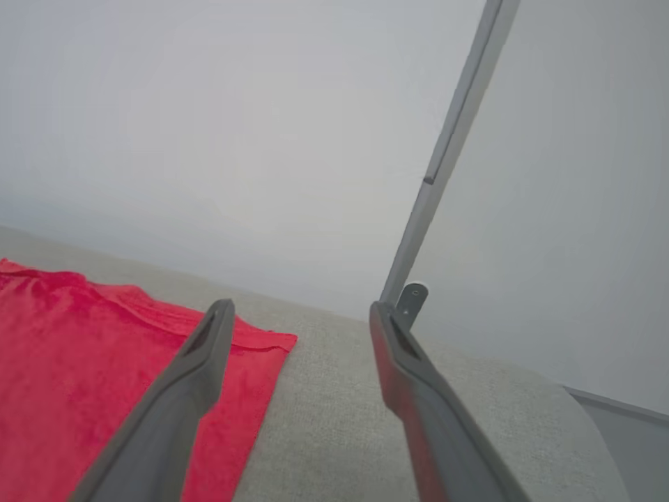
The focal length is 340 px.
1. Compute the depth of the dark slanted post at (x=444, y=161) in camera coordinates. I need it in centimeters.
Maybe 44.8 centimeters.
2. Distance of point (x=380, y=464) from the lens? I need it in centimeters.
The camera is 27.2 centimeters from point (x=380, y=464).
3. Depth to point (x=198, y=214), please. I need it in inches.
It's 21.3 inches away.
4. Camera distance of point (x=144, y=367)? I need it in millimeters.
Approximately 283 millimeters.
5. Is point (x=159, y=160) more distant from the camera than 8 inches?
yes
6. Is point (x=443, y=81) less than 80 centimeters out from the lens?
yes
